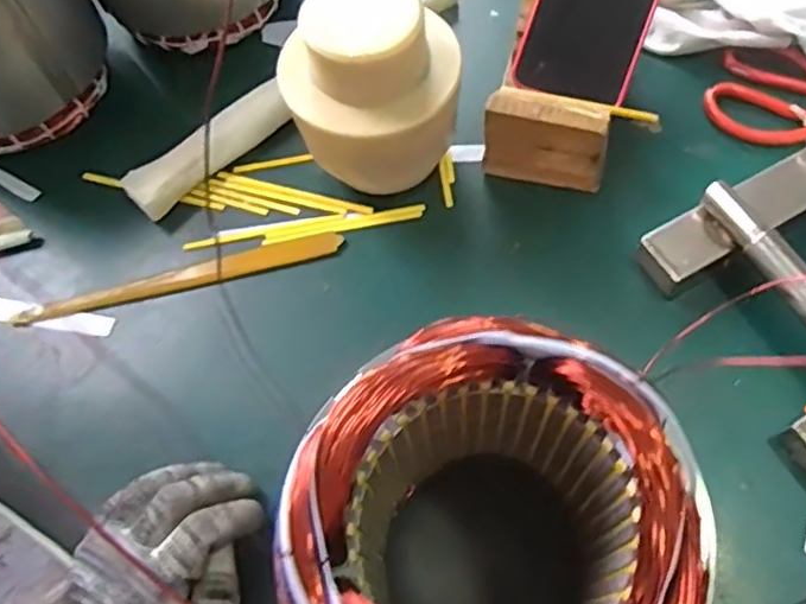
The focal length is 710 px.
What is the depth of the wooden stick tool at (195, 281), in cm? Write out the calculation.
Edge pixels: (9, 324), (343, 238)
True size across the view ~ 22.7 cm
Size in the image = sqrt((343 - 9)**2 + (324 - 238)**2) = 345 px
Distance from the camera = focal length * true size / size in the image = 710 * 22.7 / 345 = 46.7 cm
